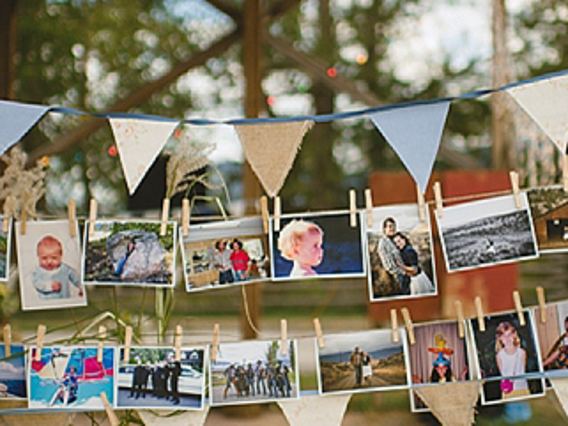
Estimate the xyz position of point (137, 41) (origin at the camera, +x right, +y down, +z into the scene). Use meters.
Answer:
(-1.74, -2.05, 10.78)

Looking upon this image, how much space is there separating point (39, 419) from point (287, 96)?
359 inches

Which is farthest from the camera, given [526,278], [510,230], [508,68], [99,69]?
[99,69]

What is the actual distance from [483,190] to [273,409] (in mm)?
1723

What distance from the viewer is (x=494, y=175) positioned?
5.06 meters

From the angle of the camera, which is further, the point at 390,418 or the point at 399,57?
the point at 399,57

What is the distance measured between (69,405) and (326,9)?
30.4 ft

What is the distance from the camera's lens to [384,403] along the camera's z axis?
527 centimetres

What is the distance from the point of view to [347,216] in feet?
7.18

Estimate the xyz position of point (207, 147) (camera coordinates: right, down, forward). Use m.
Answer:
(-0.18, -0.16, 2.16)

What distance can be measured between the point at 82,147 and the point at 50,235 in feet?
28.3

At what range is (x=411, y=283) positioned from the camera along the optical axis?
86.0 inches

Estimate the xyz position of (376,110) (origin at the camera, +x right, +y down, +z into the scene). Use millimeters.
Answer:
(211, -235, 2049)

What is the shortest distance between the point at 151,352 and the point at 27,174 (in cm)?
52

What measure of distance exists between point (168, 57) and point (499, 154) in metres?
6.44

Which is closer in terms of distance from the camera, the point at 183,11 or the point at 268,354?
the point at 268,354

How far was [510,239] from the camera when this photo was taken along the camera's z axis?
2122 millimetres

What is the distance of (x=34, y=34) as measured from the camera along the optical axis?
34.0 ft

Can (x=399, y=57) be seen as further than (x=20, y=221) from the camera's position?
Yes

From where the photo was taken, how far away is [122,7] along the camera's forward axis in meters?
10.7

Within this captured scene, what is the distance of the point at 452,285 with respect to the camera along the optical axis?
16.1 feet

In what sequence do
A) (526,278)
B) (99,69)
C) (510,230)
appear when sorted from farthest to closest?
1. (99,69)
2. (526,278)
3. (510,230)

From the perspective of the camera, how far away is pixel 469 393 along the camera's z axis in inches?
83.8
